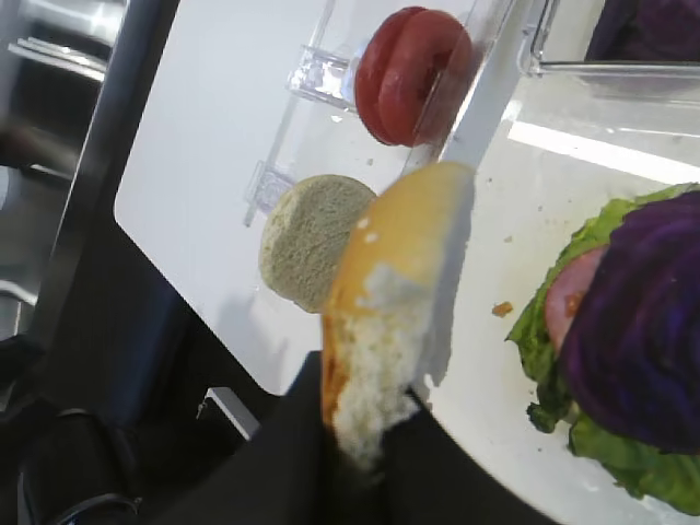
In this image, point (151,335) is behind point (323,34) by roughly 0.198 metres.
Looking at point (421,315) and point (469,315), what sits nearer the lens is point (421,315).
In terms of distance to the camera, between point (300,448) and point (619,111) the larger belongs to point (619,111).
